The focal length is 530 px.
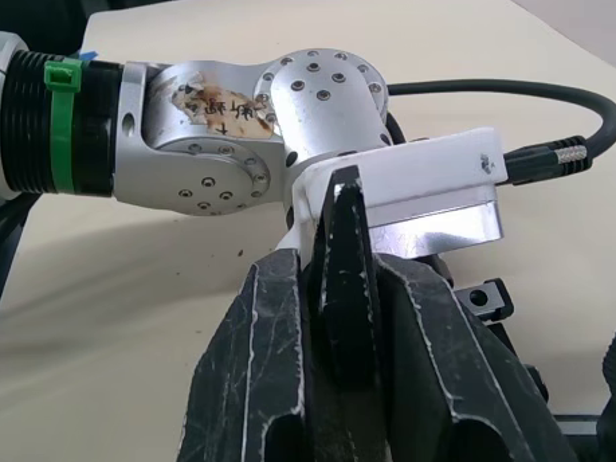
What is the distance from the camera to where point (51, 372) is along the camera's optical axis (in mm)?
228

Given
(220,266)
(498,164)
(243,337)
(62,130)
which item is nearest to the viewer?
(243,337)

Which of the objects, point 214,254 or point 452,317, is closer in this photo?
point 452,317

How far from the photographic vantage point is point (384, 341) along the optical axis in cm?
8.1

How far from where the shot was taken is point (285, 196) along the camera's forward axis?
0.710 feet

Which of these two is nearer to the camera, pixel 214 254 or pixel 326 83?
pixel 326 83

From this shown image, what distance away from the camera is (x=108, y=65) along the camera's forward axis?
7.97 inches

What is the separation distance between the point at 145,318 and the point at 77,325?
33mm

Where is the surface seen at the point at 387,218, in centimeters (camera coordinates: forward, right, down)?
(12.0, 1.8, -0.3)

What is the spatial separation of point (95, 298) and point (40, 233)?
7.0cm

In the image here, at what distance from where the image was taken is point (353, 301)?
76 mm

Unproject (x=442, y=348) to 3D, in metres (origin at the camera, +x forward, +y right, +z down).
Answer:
(0.066, 0.017, 0.014)

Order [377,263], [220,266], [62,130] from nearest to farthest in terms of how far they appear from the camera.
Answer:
[377,263] → [62,130] → [220,266]

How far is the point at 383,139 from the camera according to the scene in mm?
197

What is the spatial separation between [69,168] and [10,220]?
0.069m

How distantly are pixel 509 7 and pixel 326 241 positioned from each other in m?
0.466

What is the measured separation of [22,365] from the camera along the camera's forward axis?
9.16 inches

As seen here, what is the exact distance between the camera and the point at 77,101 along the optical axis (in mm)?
192

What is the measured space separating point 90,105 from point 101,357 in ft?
0.359

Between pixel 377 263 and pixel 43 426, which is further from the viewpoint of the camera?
pixel 43 426

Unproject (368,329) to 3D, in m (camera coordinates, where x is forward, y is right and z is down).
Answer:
(0.076, 0.009, 0.014)

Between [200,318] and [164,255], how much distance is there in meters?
0.048

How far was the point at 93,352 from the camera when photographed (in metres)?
0.234
